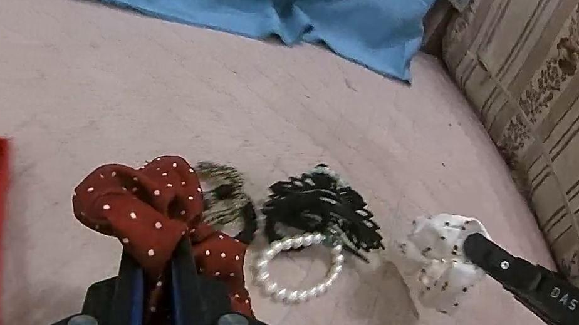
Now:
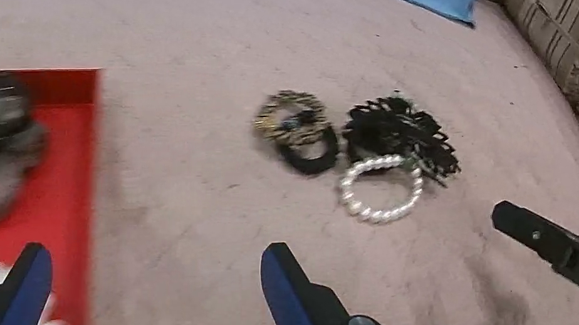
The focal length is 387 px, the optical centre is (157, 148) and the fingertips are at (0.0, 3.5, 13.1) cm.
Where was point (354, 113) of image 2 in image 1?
[276, 188]
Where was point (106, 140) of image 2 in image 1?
[14, 213]
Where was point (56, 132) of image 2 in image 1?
out of view
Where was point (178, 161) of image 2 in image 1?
[86, 239]
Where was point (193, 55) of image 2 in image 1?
[111, 118]
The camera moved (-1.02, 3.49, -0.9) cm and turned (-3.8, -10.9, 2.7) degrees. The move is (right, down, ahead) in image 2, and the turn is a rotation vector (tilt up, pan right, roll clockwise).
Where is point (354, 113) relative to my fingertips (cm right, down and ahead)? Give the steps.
Match in image 1: (276, 188)
Lens distortion: too large to triangulate
Depth ≈ 26.5 cm
Right of the camera ≈ 14.9 cm
Down from the camera ≈ -2.7 cm
Offset = (right, down, depth) - fingertips = (14.9, -2.7, 26.5) - (0.0, 3.5, 13.1) = (14.9, -6.2, 13.4) cm
Is that point where the fingertips would close? no
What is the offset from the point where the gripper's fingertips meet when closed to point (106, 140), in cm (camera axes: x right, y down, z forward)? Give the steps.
Match in image 1: (14, 213)
Lens distortion: too large to triangulate
Depth ≈ 26.5 cm
Right of the camera = (x - centre x) * depth / focal length = (106 - 157) * 26.5 / 387 = -3.5 cm
Down from the camera = (y - centre y) * depth / focal length = (140 - 148) * 26.5 / 387 = -0.5 cm
Offset = (right, down, depth) - fingertips = (-3.5, -0.5, 26.5) - (0.0, 3.5, 13.1) = (-3.5, -4.0, 13.4) cm
Is that point where the fingertips would close? no
